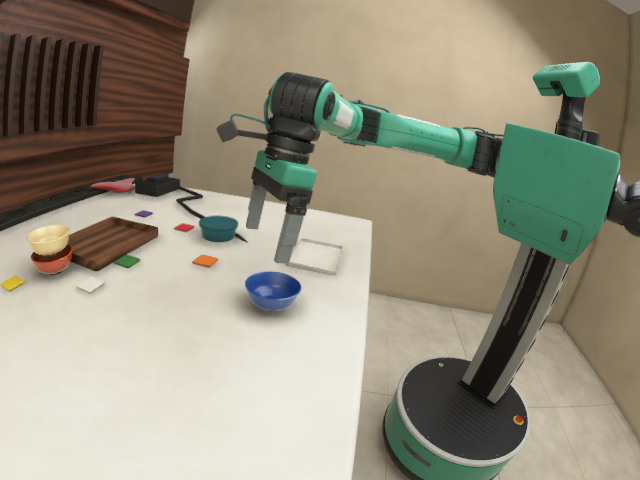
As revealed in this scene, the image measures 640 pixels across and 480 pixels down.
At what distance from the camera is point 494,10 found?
146.7cm

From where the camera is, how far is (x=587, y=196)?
1.787 feet

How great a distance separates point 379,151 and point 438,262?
869 millimetres

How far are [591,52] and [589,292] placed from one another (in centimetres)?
180.0

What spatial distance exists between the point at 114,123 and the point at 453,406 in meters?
1.942

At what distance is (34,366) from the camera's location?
31.4cm

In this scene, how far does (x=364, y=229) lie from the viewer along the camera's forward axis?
116.2 centimetres

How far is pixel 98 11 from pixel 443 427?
2.235 meters

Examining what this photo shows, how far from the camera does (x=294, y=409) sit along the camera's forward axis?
0.383 meters

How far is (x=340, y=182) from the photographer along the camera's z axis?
2049 millimetres

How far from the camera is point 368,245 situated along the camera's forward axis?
101.1 centimetres

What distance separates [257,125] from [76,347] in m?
1.880

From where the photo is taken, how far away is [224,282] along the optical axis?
66.6 cm

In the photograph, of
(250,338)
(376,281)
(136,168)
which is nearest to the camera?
(250,338)

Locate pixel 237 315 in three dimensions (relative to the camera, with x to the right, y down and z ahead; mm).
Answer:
(-153, 140, 564)

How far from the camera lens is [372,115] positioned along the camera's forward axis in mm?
700

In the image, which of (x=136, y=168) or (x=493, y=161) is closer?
(x=493, y=161)

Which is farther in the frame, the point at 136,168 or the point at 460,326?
the point at 460,326

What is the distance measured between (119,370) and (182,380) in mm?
101

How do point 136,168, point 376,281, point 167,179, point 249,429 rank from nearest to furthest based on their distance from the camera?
point 249,429 < point 167,179 < point 136,168 < point 376,281

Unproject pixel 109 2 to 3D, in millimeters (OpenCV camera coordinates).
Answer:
(-967, -1091, 930)

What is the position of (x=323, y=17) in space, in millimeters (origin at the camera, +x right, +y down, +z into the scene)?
(23, -1435, 1694)
